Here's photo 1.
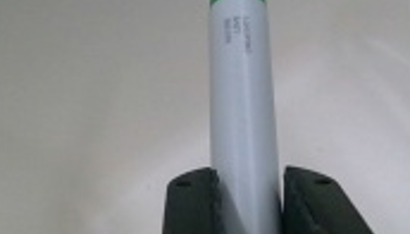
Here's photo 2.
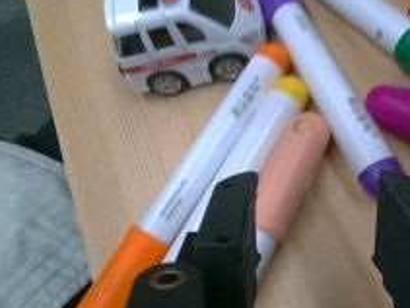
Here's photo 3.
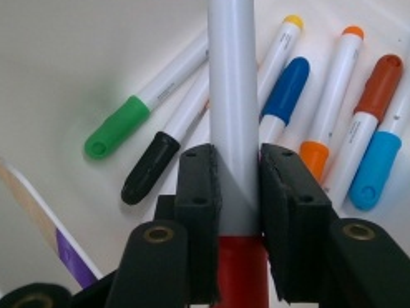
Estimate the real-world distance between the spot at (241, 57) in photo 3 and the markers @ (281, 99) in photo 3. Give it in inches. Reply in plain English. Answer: As the crow flies, the spot at (241, 57) in photo 3 to the markers @ (281, 99) in photo 3 is 4.8 inches.
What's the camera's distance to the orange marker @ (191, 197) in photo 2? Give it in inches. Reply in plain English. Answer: From the lens, the orange marker @ (191, 197) in photo 2 is about 6.0 inches away.
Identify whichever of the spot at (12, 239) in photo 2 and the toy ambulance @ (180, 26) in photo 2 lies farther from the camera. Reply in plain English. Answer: In terms of distance to the camera, between the spot at (12, 239) in photo 2 and the toy ambulance @ (180, 26) in photo 2 the larger belongs to the spot at (12, 239) in photo 2.
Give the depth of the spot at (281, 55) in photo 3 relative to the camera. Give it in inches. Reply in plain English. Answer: The range from the camera to the spot at (281, 55) in photo 3 is 9.3 inches.
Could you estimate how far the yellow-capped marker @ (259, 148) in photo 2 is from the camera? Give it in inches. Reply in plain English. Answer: Along the camera's viewing axis, the yellow-capped marker @ (259, 148) in photo 2 is 5.9 inches out.
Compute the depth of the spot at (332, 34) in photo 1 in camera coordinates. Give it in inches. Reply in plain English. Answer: From where the picture was taken, the spot at (332, 34) in photo 1 is about 11.7 inches away.
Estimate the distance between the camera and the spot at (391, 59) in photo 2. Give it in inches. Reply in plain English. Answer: Relative to the camera, the spot at (391, 59) in photo 2 sits at a depth of 6.3 inches.
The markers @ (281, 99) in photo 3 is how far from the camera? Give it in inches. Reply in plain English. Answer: Relative to the camera, the markers @ (281, 99) in photo 3 sits at a depth of 8.9 inches.
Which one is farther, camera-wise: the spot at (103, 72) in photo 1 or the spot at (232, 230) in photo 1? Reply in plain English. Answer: In terms of distance to the camera, between the spot at (103, 72) in photo 1 and the spot at (232, 230) in photo 1 the larger belongs to the spot at (103, 72) in photo 1.
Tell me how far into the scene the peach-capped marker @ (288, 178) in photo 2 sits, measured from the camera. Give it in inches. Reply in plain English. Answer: The camera is separated from the peach-capped marker @ (288, 178) in photo 2 by 5.6 inches.
